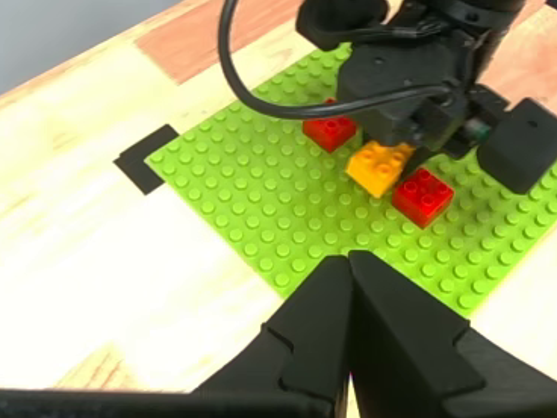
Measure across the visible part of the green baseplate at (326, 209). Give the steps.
Actual size ~ 26.9 cm
Opposite edges: (170, 183), (531, 245)
Size in pixels = sqrt((531 - 170)**2 + (245 - 183)**2) = 366 px
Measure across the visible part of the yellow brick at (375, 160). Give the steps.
Actual size ~ 3.4 cm
Opposite edges: (360, 150), (399, 176)
Size in pixels = sqrt((399 - 360)**2 + (176 - 150)**2) = 47 px
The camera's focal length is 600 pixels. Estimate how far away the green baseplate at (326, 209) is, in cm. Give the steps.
Depth = focal length * actual size / size in pixels = 600 * 26.9 / 366 = 44.1 cm
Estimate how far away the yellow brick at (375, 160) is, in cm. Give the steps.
Depth = focal length * actual size / size in pixels = 600 * 3.4 / 47 = 43.4 cm
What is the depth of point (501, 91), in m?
0.530
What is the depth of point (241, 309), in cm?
39.5
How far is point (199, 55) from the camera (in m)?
0.547
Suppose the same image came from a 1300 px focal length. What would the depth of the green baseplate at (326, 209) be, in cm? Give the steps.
Depth = focal length * actual size / size in pixels = 1300 * 26.9 / 366 = 95.5 cm
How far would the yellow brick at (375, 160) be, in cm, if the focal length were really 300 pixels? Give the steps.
Depth = focal length * actual size / size in pixels = 300 * 3.4 / 47 = 21.7 cm
